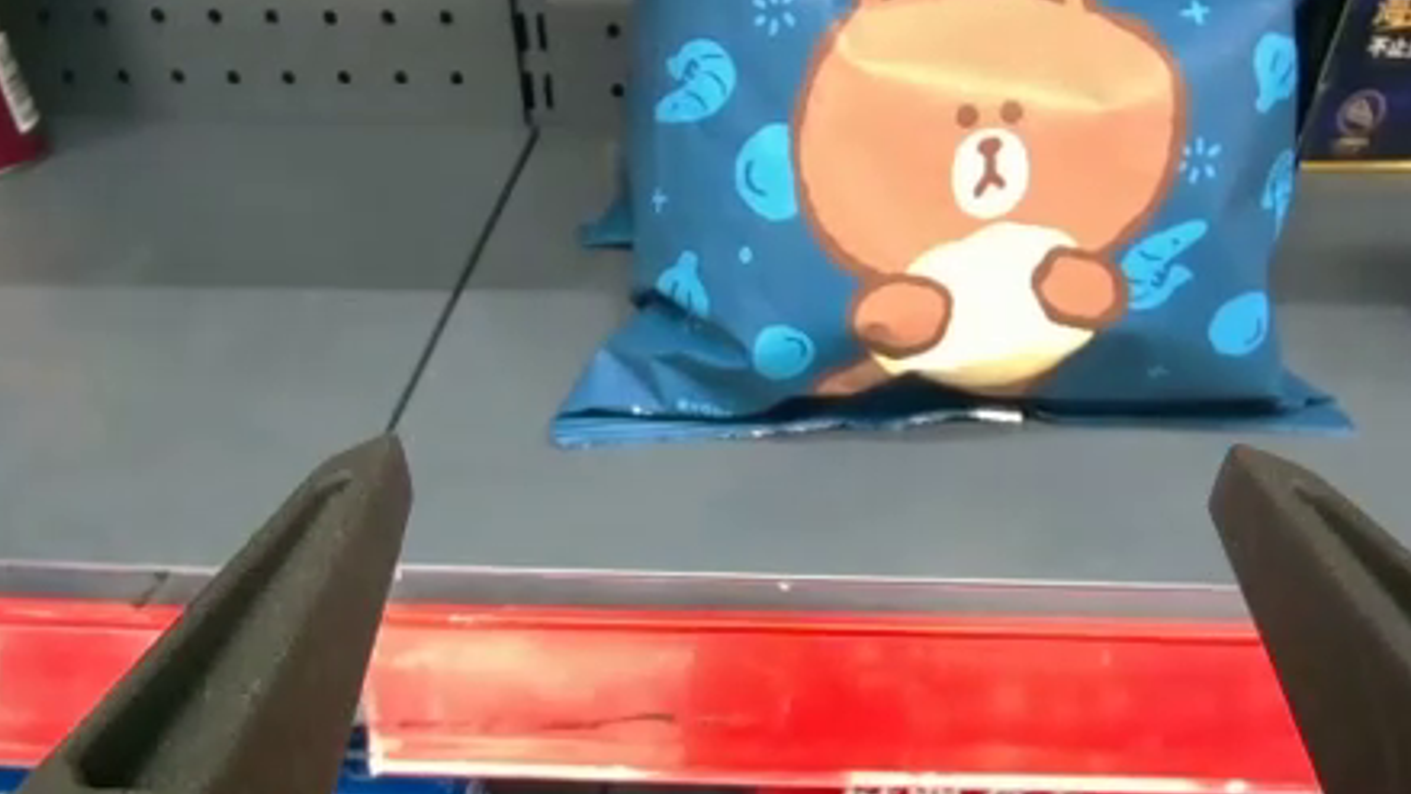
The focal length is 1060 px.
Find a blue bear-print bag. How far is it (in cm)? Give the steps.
Location: (959, 200)
Endpoints: (628, 186), (1290, 186)
Span in pixels = 1290 − 628 = 662 px
Real span ≈ 16.4 cm
Depth = focal length × real span ÷ span in pixels = 1060 × 16.4 ÷ 662 = 26.3 cm
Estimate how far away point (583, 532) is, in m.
0.254
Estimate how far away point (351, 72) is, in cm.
45.1
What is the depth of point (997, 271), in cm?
25.1
